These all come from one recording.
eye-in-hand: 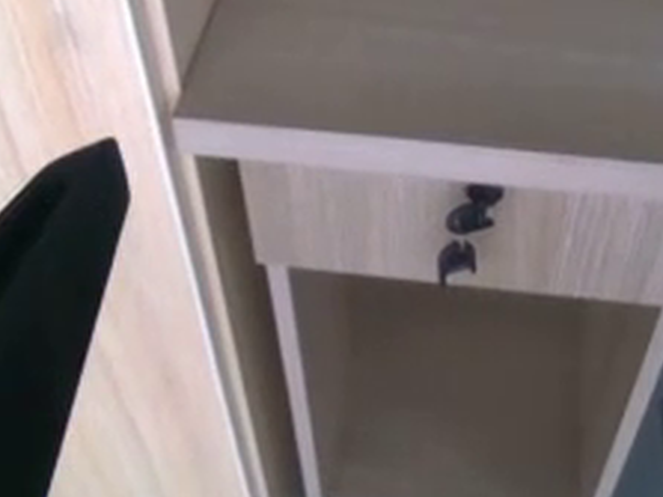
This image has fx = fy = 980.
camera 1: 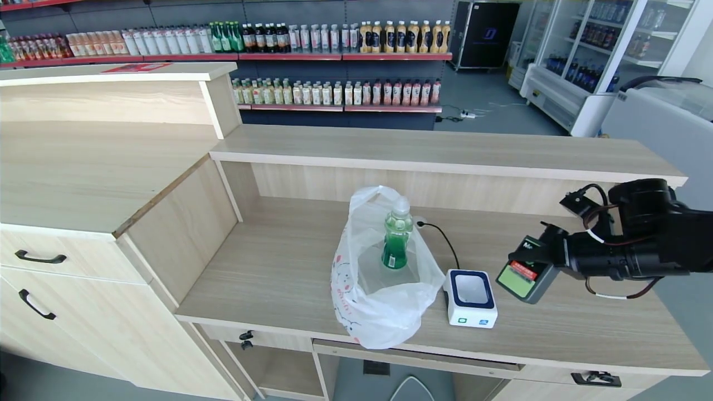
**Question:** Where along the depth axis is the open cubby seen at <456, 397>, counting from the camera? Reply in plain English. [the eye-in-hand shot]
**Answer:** The open cubby seen at <456, 397> lies at roughly 108.0 centimeters from the camera.

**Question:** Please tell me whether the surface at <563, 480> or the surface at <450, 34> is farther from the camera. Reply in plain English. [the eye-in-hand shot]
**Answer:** Ranking the surface at <563, 480> and the surface at <450, 34> by depth, the farther comes out as the surface at <563, 480>.

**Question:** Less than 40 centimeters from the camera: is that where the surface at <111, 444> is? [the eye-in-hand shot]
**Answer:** No

